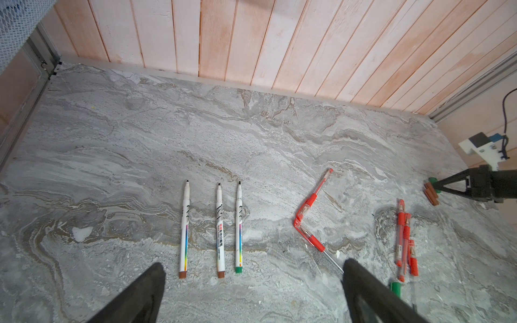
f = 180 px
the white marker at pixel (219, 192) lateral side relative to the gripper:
Left
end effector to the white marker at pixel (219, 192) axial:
192 mm
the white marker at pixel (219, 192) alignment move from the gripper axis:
Left 53 mm / down 84 mm
